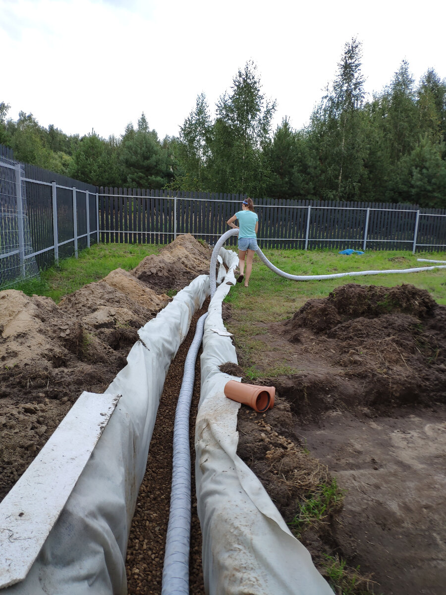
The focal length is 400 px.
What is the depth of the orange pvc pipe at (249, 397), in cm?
249.6
